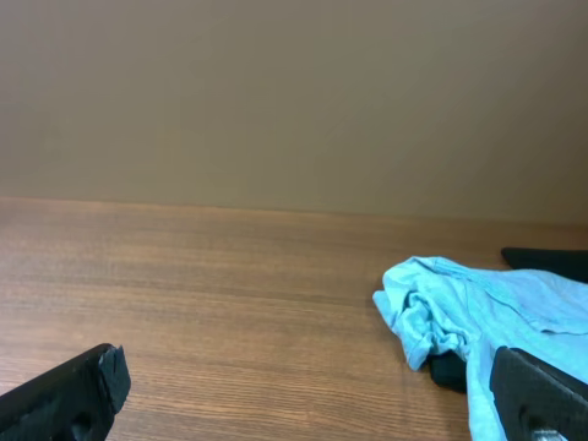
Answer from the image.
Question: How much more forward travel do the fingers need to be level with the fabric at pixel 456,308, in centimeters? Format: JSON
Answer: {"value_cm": 23.6}

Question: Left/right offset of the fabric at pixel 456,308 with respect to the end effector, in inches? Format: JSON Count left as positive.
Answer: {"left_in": -5.4}

